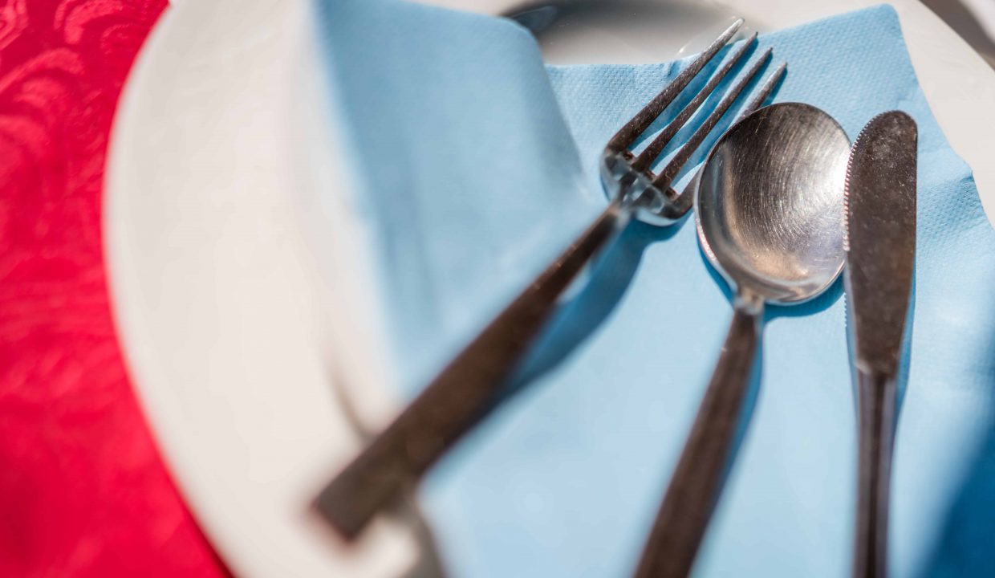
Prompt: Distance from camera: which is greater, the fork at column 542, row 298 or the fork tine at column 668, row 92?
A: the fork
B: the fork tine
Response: B

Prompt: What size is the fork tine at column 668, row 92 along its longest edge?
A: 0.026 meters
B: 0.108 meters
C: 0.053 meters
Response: C

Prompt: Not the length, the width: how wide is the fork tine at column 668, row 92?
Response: 0.004 meters

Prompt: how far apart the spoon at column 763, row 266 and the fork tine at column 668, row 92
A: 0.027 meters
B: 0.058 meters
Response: B

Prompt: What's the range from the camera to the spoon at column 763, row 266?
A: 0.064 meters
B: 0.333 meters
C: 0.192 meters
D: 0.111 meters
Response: C

